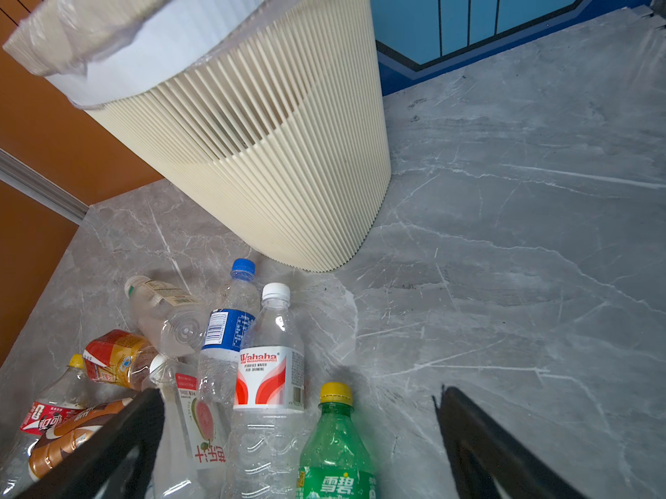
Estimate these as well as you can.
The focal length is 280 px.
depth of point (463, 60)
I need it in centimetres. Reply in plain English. Measured from the camera, point (463, 60) is 44.8cm away.
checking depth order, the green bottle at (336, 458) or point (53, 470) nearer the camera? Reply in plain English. Of the green bottle at (336, 458) and point (53, 470), the one in front from the camera's view is point (53, 470).
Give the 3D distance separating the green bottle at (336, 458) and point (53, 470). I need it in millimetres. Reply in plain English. In the real scene, the green bottle at (336, 458) and point (53, 470) are separated by 203mm, point to point.
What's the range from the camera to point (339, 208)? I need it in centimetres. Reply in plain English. Measured from the camera, point (339, 208) is 28.2cm away.
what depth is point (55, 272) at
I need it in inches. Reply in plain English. Point (55, 272) appears at a camera distance of 23.4in.
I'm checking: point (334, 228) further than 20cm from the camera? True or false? true
